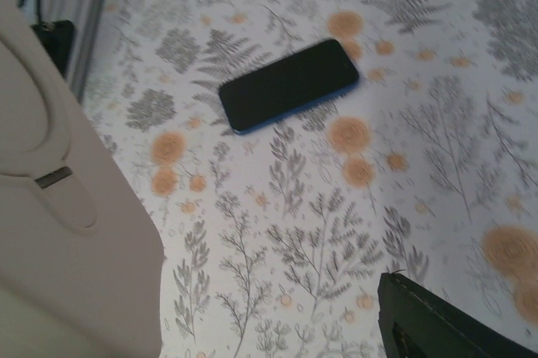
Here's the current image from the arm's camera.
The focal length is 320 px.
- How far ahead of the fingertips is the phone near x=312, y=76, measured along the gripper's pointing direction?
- 11.5 inches.
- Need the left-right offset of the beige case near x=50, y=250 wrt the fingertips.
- Left by 1.8 inches.
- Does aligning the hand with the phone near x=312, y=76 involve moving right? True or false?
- True.
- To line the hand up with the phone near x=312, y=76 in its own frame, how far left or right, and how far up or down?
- Right by 2.1 inches, up by 1.0 inches.
